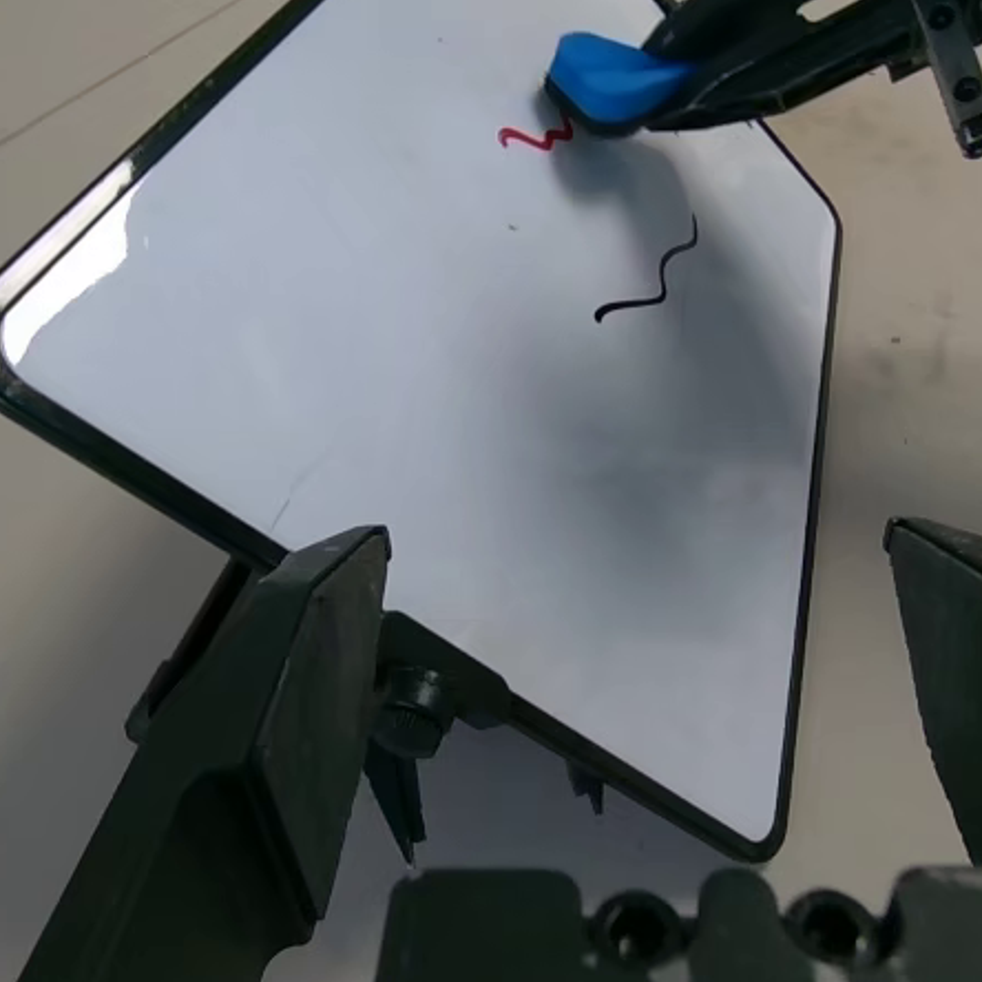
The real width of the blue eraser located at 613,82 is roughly 3 centimeters.
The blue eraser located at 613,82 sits 25 centimeters from the camera.
